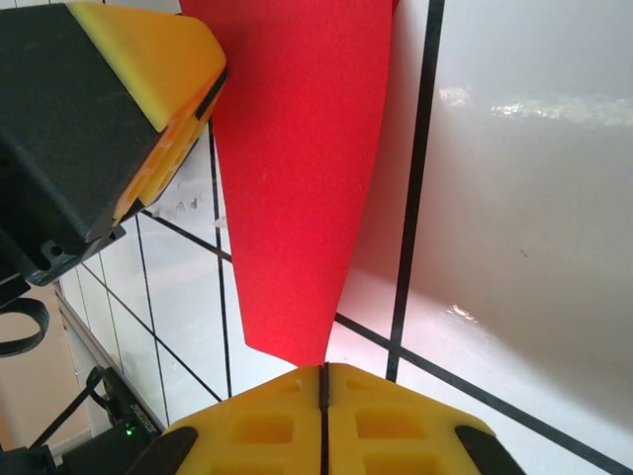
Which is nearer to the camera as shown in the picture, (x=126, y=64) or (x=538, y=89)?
(x=538, y=89)

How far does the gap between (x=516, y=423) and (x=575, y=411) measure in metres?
0.016

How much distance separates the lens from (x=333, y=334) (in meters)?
0.142

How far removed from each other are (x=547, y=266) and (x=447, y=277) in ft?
0.080

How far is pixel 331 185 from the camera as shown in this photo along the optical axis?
0.397ft

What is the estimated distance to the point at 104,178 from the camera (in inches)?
3.95

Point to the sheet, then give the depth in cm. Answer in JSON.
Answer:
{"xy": [297, 198], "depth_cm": 13.2}

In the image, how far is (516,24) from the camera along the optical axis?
7.7cm

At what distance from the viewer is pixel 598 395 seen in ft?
0.275

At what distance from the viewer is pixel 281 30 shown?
117mm

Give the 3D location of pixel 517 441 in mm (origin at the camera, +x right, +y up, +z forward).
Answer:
(52, -52, 100)

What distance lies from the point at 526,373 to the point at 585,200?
0.044 m

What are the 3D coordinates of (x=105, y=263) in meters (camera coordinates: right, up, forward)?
(-0.182, -0.019, 0.335)

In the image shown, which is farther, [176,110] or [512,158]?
[176,110]

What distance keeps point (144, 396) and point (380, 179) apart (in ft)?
1.129

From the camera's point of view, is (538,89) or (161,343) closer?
(538,89)

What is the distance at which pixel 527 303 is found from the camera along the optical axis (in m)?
0.090

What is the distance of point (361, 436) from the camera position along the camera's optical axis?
0.231 feet
